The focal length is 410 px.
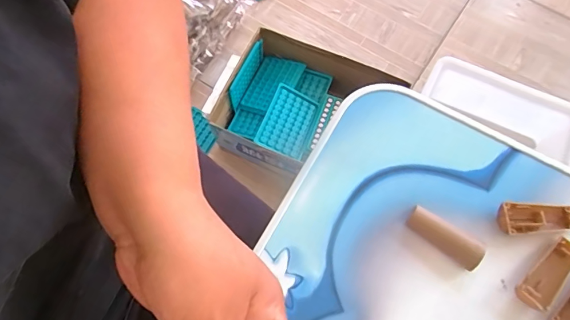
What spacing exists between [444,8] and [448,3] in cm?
1.6

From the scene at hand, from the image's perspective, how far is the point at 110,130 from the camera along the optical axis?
0.707ft

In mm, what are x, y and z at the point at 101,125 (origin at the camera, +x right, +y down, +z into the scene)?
(-97, -18, 218)

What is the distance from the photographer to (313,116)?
81.1cm

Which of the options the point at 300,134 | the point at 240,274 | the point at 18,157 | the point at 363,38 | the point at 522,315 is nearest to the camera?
the point at 18,157

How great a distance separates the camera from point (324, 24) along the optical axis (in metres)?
0.950

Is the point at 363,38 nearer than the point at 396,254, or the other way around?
the point at 396,254

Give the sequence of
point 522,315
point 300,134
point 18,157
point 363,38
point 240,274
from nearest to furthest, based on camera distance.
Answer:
point 18,157 < point 240,274 < point 522,315 < point 300,134 < point 363,38

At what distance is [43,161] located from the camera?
0.191 meters

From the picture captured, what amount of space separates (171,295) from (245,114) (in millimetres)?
645

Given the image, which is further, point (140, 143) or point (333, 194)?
point (333, 194)

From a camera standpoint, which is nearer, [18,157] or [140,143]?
[18,157]

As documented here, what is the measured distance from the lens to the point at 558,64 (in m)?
0.932

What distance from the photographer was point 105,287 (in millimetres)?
283

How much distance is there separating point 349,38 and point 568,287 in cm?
77.9

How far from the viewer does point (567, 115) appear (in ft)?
2.483

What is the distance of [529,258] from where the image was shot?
268mm

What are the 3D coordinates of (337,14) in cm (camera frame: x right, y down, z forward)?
(12.3, -34.0, 96.2)

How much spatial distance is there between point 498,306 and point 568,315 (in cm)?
4.0

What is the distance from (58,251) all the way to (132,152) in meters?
0.083

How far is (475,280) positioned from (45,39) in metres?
0.281

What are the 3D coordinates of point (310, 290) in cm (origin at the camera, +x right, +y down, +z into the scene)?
(1.6, 8.3, 26.3)

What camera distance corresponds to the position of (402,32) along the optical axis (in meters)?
0.941
